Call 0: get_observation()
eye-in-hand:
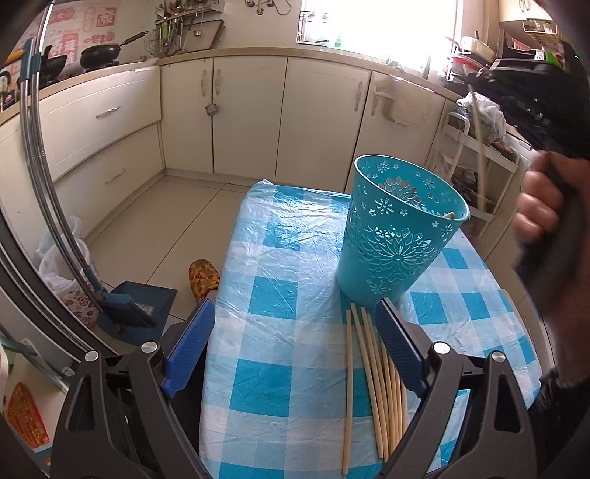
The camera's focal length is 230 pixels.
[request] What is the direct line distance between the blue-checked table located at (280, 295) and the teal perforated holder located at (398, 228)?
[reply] about 160 millimeters
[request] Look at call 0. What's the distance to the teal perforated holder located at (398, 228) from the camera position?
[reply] about 183 millimeters
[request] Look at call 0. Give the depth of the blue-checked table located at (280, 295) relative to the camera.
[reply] about 273 millimeters
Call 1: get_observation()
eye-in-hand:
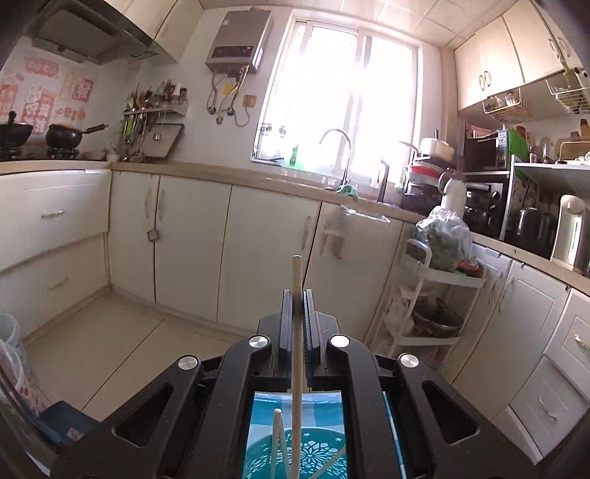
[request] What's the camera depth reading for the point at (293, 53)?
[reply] about 1292 millimeters
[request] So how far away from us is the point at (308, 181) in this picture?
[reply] about 1416 millimeters
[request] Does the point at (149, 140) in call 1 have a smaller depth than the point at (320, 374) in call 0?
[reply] nope
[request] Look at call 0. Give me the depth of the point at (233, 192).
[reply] about 1215 millimeters
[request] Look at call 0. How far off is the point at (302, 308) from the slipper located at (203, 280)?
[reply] about 472 millimeters
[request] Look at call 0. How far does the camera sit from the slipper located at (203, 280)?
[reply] about 639 millimeters
